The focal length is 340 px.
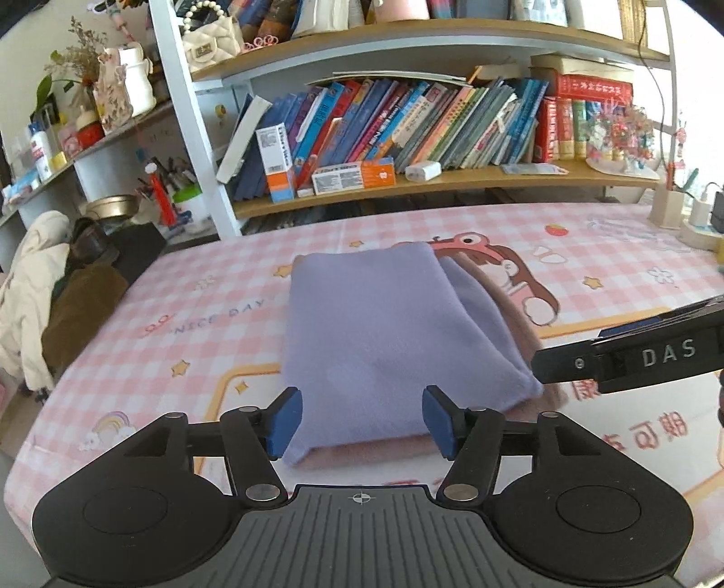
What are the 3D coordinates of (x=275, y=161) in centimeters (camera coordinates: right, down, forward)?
(-15.5, -26.5, 54.1)

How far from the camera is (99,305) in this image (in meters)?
0.44

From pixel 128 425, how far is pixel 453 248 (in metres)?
0.45

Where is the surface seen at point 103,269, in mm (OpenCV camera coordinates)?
(-450, -74, 458)

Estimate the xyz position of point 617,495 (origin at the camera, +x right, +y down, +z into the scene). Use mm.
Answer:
(52, 38, 47)

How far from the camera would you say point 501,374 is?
0.20 meters

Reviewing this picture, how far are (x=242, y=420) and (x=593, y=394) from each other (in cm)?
26.3

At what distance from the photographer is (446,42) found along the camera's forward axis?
18.00 inches

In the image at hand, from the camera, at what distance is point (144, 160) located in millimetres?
775

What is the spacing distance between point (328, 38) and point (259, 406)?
0.52 meters

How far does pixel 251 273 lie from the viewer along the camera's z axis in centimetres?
47.4

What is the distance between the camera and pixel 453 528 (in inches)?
1.92

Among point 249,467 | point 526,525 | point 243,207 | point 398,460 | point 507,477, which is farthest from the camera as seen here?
point 243,207

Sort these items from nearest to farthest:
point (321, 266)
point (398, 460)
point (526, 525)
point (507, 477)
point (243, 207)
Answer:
point (526, 525), point (507, 477), point (398, 460), point (321, 266), point (243, 207)

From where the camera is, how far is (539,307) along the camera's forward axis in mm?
317

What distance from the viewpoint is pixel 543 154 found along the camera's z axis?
1.767ft

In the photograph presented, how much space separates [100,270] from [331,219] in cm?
47.6

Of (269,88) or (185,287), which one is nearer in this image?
(185,287)

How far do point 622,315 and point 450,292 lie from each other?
20.1 cm

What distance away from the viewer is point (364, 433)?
0.20 meters

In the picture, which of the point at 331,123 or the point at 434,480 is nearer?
the point at 434,480

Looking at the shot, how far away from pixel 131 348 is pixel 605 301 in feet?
1.94

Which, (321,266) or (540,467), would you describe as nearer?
(540,467)
